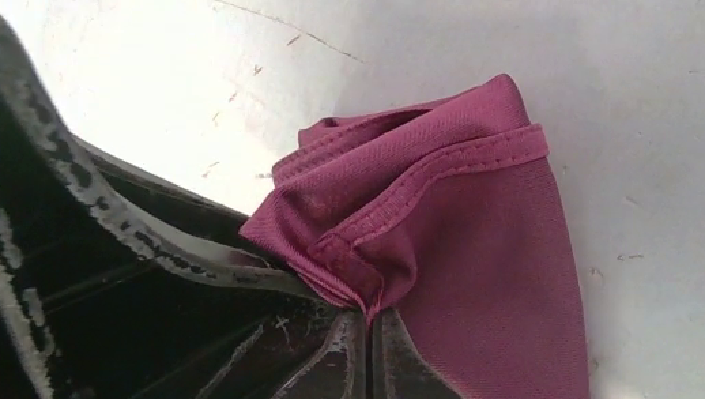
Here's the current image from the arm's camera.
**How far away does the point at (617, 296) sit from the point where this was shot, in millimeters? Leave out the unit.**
142

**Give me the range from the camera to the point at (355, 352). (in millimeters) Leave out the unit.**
108

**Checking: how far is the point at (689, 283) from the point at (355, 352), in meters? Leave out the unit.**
0.082

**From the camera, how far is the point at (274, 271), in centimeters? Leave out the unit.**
12.7

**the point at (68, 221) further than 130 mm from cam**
No.

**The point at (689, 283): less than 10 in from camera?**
Yes.

